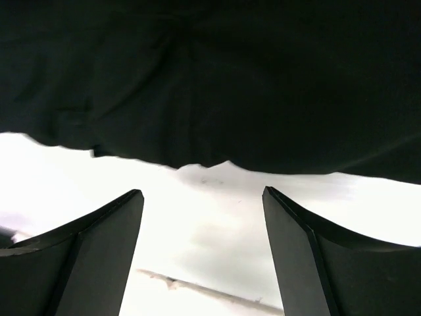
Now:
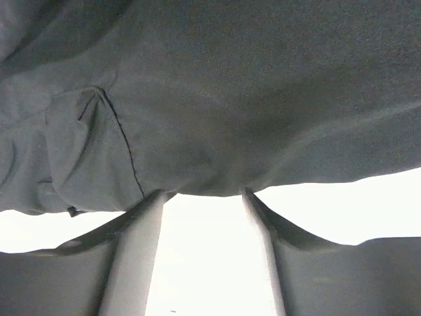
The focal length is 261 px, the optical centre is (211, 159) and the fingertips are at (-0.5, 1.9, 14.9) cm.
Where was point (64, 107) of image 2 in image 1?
[129, 30]
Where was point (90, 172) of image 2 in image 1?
[141, 112]
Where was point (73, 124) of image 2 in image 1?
[137, 51]
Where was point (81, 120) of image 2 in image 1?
[156, 49]
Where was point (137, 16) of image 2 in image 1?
out of view
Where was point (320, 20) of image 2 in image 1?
out of view
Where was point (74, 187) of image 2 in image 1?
[114, 124]
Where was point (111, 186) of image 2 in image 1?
[159, 133]
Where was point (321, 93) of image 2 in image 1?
out of view
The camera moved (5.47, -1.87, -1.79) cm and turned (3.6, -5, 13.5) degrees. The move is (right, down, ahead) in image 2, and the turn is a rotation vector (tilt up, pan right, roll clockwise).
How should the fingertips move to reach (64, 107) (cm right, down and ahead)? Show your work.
Match in image 1: (129, 30)
Lens distortion: small
Corrected for the turn = (129, 30) rotated by (-3.6, 5, -13.5) degrees = (131, 71)
Parallax in x = 131 − 64 = 67 px
Pixels from centre = 131 − 211 = -80 px
Depth = (focal length × move right − pixels from centre × move ahead) / parallax = (261 × 5.47 − (-80) × (-1.79)) / 67 = (1427.67 − 143.2) / 67 = 1284.47 / 67 = 19.2 cm
Right of the camera = (x − centre x) × depth / focal length = (64 − 211) × 19.2 / 261 = -10.8 cm
Down from the camera = (y − centre y) × depth / focal length = (107 − 159) × 19.2 / 261 = -3.8 cm
Offset = (right, down, depth) − fingertips = (-10.8, -3.8, 19.2) − (-0.5, 1.9, 14.9) = (-10.3, -5.7, 4.3) cm
If I closed now, would that point be between the fingertips? no
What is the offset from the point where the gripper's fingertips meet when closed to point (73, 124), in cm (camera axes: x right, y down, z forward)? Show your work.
Match in image 1: (137, 51)
Lens distortion: small
Corrected for the turn = (137, 51) rotated by (-3.6, 5, -13.5) degrees = (142, 88)
Parallax in x = 142 − 73 = 69 px
Pixels from centre = 142 − 211 = -69 px
Depth = (focal length × move right − pixels from centre × move ahead) / parallax = (261 × 5.47 − (-69) × (-1.79)) / 69 = (1427.67 − 123.51) / 69 = 1304.16 / 69 = 18.9 cm
Right of the camera ≈ -10.1 cm
Down from the camera ≈ -2.6 cm
Offset = (right, down, depth) − fingertips = (-10.1, -2.6, 18.9) − (-0.5, 1.9, 14.9) = (-9.6, -4.5, 4.0) cm
If I closed now, would that point be between the fingertips? no
